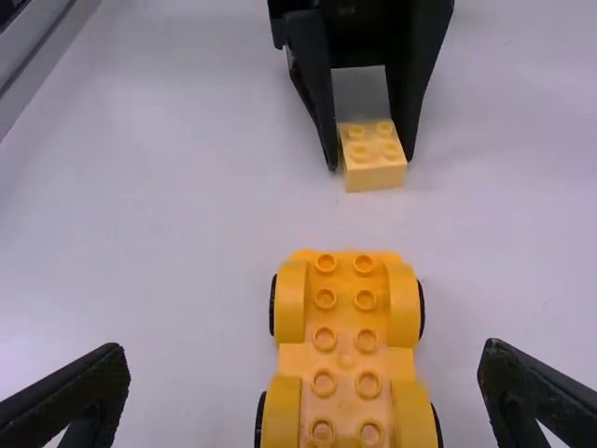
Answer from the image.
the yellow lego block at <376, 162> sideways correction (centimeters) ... right 3.9
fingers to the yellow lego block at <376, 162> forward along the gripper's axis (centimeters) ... 11.7
